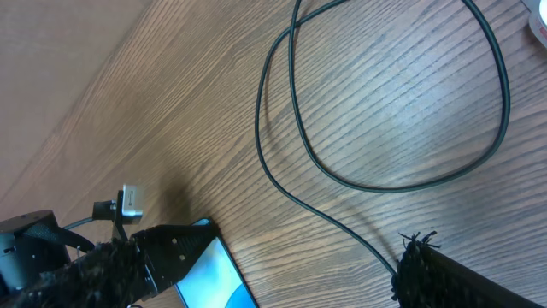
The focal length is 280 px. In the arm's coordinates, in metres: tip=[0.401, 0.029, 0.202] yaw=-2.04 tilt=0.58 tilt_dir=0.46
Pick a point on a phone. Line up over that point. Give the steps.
Phone: pixel (214, 287)
Where the gripper would land: (369, 169)
Gap right in the picture ≈ -0.194 m
Gap up in the picture ≈ -0.175 m
Picture right, in the arm's axes = (cos(yaw), sin(yaw)) = (cos(-2.04), sin(-2.04)) = (-0.452, -0.892)
Picture up, in the arm's axes = (-sin(yaw), cos(yaw)) = (0.892, -0.452)
Move = gap right × picture right + gap up × picture up = -0.194 × (-0.452, -0.892) + (-0.175) × (0.892, -0.452) = (-0.068, 0.252) m
Target = tip + move = (0.401, 0.029) + (-0.068, 0.252) = (0.333, 0.281) m
Distance to move = √((-0.068)² + 0.252²) = 0.261 m
Lined up to begin with (within 0.02 m)? 0.261 ≥ 0.02, so no
